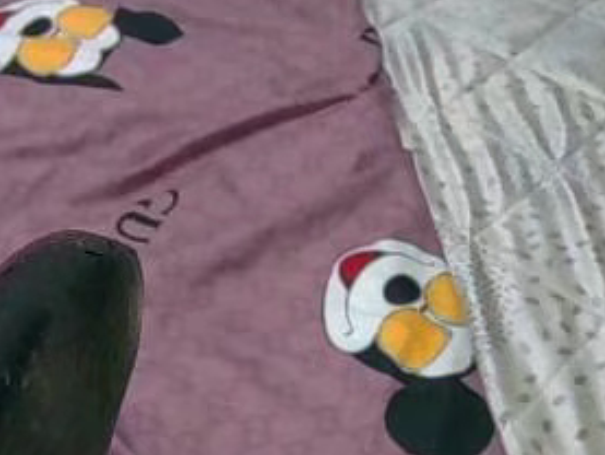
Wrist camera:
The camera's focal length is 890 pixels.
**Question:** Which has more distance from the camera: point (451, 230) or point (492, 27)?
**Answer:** Point (492, 27) is farther.

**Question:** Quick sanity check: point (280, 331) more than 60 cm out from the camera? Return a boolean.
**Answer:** False

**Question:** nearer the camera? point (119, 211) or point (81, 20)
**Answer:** It's point (119, 211).

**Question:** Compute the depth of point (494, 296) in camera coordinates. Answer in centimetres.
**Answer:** The depth is 49.7 cm.

